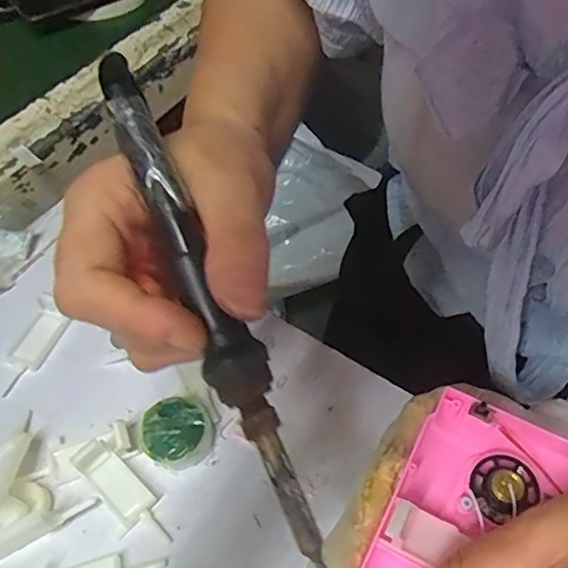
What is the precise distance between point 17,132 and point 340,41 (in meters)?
0.236

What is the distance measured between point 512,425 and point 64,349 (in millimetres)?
240

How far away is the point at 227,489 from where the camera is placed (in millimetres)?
272

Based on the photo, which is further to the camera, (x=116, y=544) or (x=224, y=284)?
(x=116, y=544)

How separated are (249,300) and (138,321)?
0.035m

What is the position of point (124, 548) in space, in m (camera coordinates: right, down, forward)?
(-0.072, 0.121, 0.259)

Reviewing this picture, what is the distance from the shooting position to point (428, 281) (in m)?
0.377

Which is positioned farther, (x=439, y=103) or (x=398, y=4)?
(x=398, y=4)

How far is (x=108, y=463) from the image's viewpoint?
0.278 meters

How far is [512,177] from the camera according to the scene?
207 millimetres

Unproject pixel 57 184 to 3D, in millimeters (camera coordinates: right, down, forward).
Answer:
(-162, -72, 421)

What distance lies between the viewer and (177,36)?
0.476 metres

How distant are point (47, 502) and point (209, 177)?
0.579 ft

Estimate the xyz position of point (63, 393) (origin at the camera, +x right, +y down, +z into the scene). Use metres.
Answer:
(-0.117, 0.059, 0.309)

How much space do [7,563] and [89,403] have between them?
79 mm

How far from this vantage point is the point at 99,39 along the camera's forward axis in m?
0.529

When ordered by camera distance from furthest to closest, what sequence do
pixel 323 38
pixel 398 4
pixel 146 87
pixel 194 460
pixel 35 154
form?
1. pixel 146 87
2. pixel 35 154
3. pixel 323 38
4. pixel 194 460
5. pixel 398 4

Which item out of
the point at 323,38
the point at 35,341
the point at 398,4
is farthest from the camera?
the point at 323,38

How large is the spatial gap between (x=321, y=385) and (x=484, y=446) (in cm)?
9.3

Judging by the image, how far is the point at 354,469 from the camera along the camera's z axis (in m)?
0.269

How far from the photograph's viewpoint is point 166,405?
282 millimetres

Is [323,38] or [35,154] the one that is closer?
[323,38]

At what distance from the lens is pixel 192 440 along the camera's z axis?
27.1 centimetres
